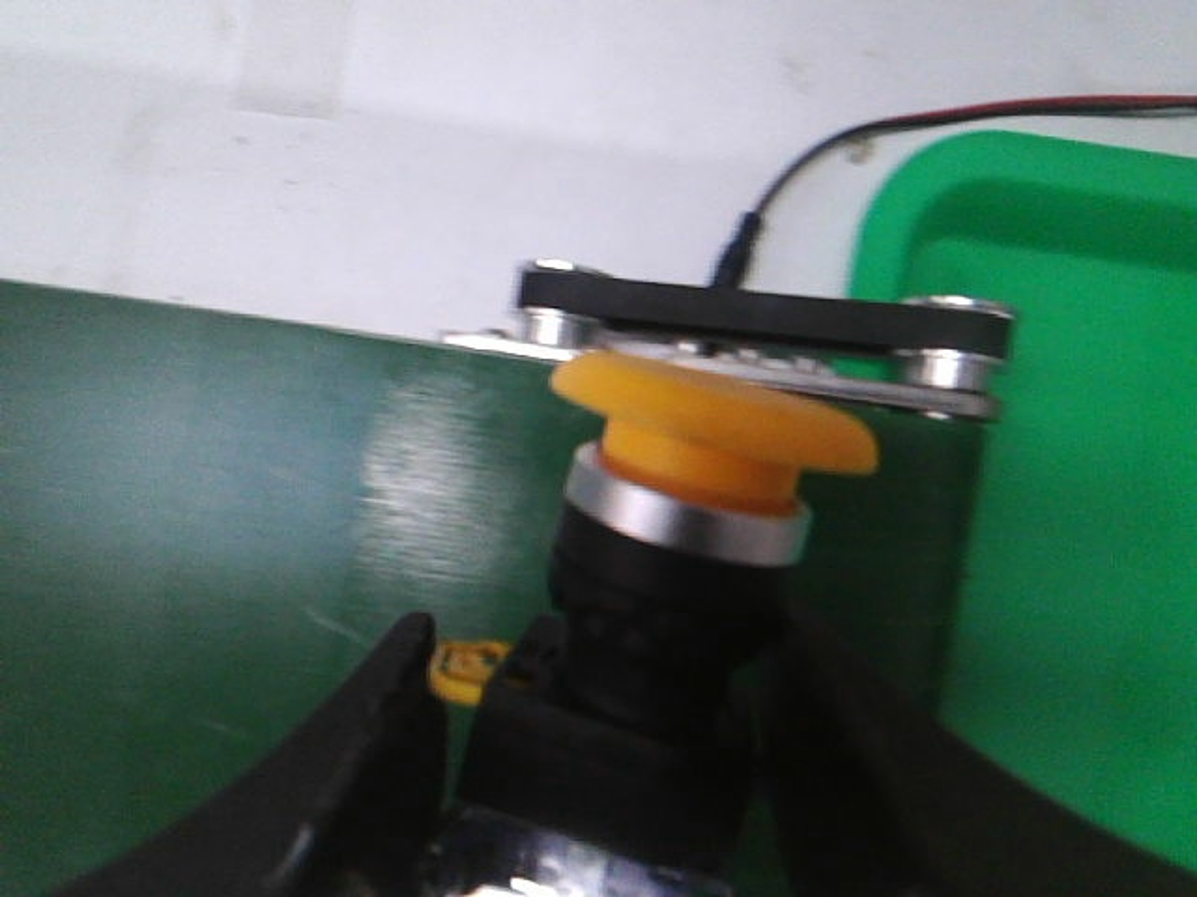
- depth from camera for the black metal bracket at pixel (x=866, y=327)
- 21.6 centimetres
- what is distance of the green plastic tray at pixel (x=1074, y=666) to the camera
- 28.0 centimetres
